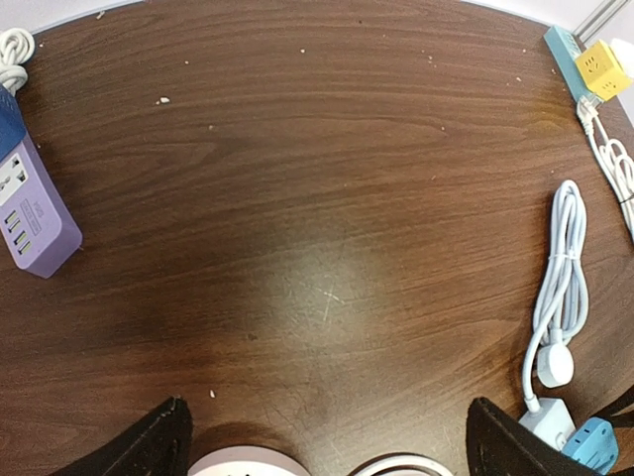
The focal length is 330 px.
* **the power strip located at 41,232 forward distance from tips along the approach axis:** 9.6 cm
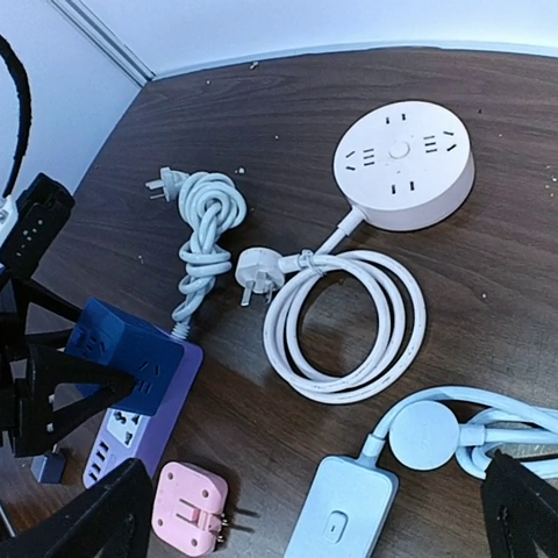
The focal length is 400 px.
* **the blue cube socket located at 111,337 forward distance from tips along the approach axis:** 13.2 cm
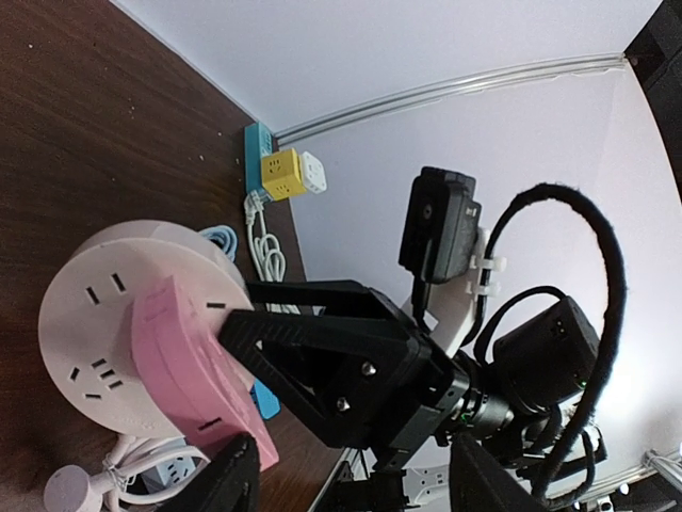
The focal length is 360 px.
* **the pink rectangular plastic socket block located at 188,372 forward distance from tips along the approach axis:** 0.6 cm
